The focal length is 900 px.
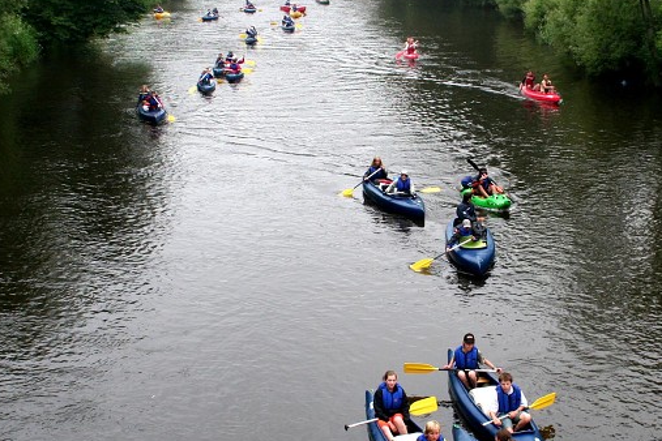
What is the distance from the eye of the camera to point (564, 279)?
913 inches

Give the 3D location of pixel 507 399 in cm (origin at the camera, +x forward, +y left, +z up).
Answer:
(1701, -341, -347)

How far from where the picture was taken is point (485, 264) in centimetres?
2369

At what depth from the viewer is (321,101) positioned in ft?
143

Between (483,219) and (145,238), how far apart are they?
1031 centimetres

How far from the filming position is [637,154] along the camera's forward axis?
33.6 meters

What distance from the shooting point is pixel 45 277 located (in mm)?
24810

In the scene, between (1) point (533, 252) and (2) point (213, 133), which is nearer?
(1) point (533, 252)

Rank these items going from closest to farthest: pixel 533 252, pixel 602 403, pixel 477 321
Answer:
pixel 602 403, pixel 477 321, pixel 533 252

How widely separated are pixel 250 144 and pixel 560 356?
798 inches

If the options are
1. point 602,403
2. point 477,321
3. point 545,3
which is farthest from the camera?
point 545,3

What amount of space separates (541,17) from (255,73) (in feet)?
62.7

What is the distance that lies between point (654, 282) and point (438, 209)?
8043mm

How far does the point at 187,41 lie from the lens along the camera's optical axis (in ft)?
204

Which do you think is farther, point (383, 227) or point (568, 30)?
point (568, 30)

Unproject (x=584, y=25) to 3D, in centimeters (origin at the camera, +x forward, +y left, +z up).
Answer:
(4589, -1307, 1005)

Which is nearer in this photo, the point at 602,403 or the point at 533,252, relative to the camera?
the point at 602,403

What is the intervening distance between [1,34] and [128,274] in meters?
22.7

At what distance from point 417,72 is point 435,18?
21318 mm

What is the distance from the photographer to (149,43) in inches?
2432

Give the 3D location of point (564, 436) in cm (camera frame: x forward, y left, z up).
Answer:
(1667, -446, -412)

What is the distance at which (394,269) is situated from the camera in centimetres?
2457

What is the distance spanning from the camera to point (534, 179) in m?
31.3
